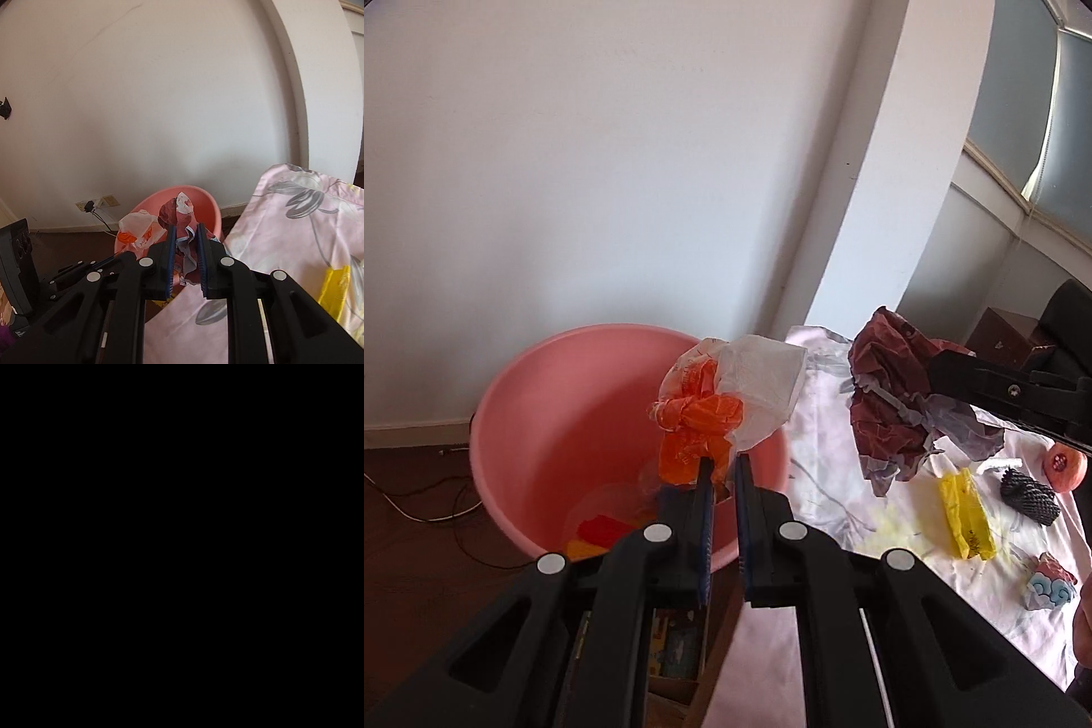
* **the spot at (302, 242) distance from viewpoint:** 20.2 centimeters
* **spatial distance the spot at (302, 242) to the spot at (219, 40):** 58.0 centimeters
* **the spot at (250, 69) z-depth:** 44.3 centimeters
